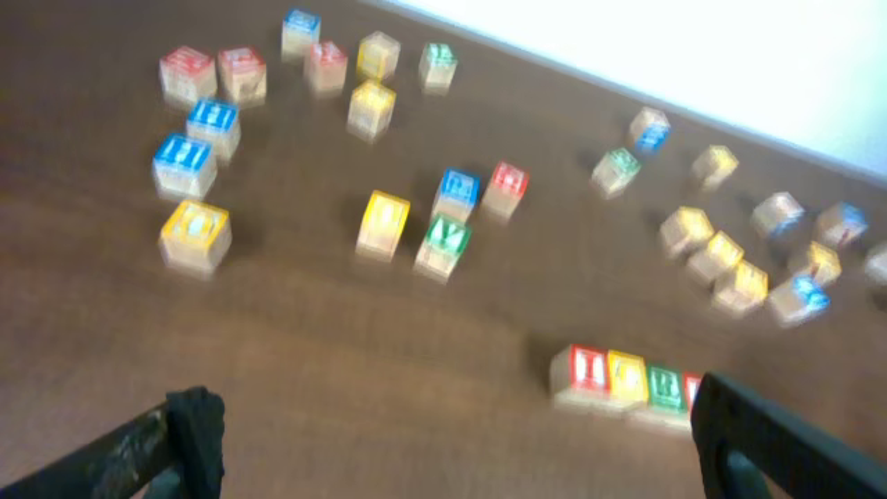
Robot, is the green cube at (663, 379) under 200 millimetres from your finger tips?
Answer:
No
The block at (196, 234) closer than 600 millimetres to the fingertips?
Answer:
Yes
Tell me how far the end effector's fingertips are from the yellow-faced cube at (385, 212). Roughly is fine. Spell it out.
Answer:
Two hundred fifty-five millimetres
